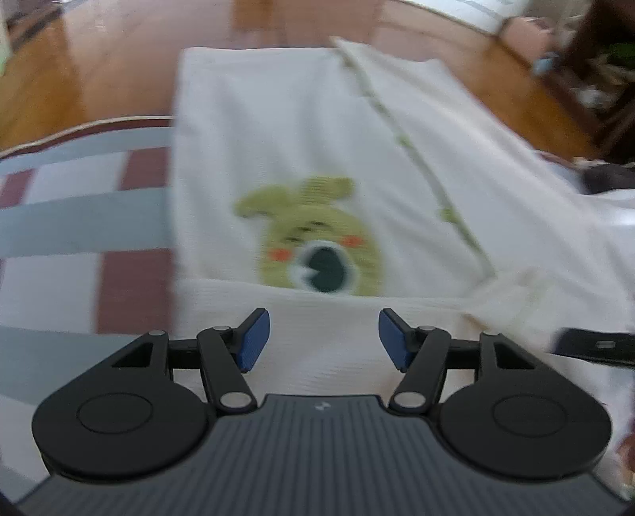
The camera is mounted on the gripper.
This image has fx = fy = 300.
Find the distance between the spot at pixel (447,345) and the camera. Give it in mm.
~91 millimeters

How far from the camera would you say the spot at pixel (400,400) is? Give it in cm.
~6.3 centimeters

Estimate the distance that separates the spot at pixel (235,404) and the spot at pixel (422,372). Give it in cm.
~5.0 centimeters

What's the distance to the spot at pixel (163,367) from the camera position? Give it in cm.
~7.2 centimeters

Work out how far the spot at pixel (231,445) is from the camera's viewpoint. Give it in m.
~0.049 meters

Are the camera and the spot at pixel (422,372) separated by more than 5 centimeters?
Yes

